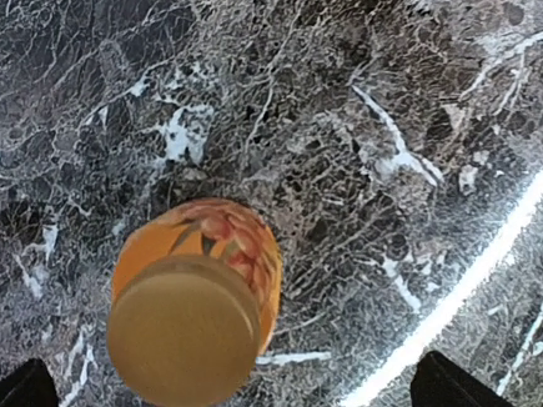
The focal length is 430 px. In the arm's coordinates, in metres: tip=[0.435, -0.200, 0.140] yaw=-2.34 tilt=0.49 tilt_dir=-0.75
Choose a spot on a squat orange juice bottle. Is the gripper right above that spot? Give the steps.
Squat orange juice bottle: at (195, 282)
Spot straight below the gripper: (236, 377)
Offset right in the image ≈ -0.009 m
Offset up in the image ≈ 0.025 m
Image right, in the arm's axes = (cos(yaw), sin(yaw)) = (cos(-2.34), sin(-2.34)) = (-0.696, -0.718)
Image up, in the arm's axes = (-sin(yaw), cos(yaw)) = (0.718, -0.696)
Move = offset right · image right + offset up · image up = -0.009 · (-0.696, -0.718) + 0.025 · (0.718, -0.696) = (0.024, -0.011) m
Goal = tip + move = (0.435, -0.200) + (0.024, -0.011) = (0.459, -0.211) m
Length of the move = √(0.024² + (-0.011)²) = 0.026 m
Lined up (within 0.02 m)? 0.026 ≥ 0.02, so no
